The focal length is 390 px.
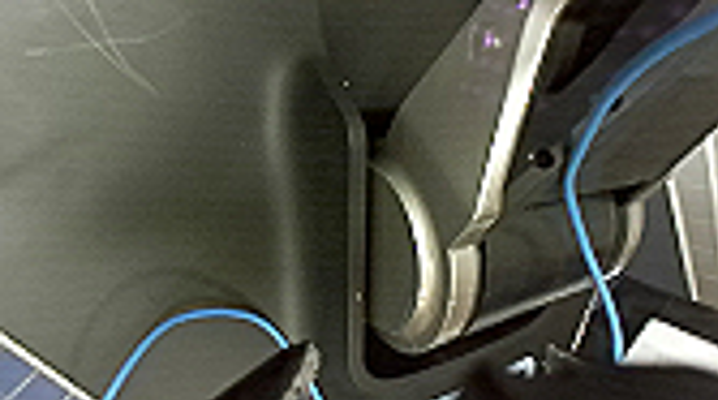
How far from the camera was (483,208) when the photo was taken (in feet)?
0.56

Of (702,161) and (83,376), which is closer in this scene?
(83,376)

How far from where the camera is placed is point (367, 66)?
0.29 meters

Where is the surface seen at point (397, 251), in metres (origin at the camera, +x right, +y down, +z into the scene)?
(0.021, 0.028, 0.204)

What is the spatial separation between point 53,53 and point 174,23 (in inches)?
2.17

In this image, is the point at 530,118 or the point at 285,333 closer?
the point at 530,118

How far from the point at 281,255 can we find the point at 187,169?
0.242 feet

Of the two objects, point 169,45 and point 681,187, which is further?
point 681,187

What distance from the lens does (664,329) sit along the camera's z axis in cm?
72.9

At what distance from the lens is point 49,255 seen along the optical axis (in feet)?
0.59

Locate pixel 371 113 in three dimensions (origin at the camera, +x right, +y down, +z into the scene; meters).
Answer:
(0.010, -0.064, 0.289)

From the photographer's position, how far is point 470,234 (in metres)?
0.18

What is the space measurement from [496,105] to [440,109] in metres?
0.03

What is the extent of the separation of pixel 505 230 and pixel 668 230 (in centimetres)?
148.2

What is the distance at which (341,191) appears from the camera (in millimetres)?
215

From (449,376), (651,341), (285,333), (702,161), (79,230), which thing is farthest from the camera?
(702,161)

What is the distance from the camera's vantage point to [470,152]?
0.17 metres

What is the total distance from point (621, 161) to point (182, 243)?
0.23 meters

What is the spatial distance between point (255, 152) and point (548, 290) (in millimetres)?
186

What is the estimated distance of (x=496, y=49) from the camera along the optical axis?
160mm

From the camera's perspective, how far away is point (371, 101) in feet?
0.95

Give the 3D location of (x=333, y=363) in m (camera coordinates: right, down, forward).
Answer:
(-0.017, 0.107, 0.248)

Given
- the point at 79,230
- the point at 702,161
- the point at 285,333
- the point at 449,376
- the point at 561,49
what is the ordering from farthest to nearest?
the point at 702,161, the point at 449,376, the point at 285,333, the point at 79,230, the point at 561,49
